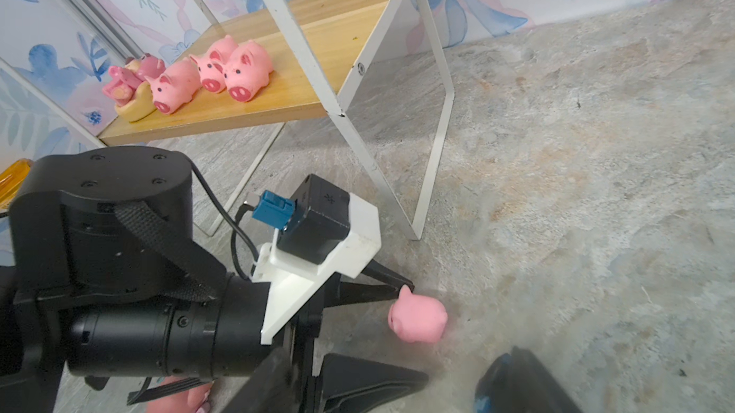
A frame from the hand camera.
Work out how far left or right the small pink pig at 418,317 is from the claw.
0.3 inches right
Looking down the gripper's axis, how far ahead of the tips is the small pink pig at 418,317?
a) 1.0 inches
b) 10.1 inches
c) 4.7 inches
d) 2.2 inches
c)
